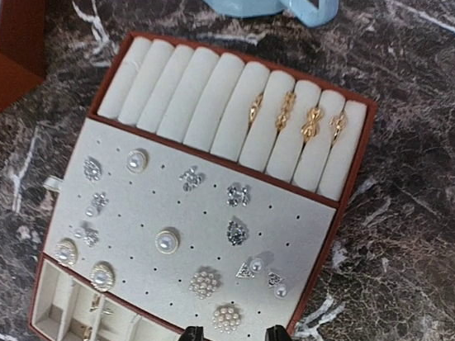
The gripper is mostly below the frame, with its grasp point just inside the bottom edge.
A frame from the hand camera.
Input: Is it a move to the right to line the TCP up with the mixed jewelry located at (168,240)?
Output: no
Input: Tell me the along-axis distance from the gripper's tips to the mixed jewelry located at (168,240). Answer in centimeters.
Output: 5.2 cm
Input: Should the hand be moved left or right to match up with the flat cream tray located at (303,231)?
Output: right
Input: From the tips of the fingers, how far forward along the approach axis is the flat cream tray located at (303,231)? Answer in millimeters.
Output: 51 mm
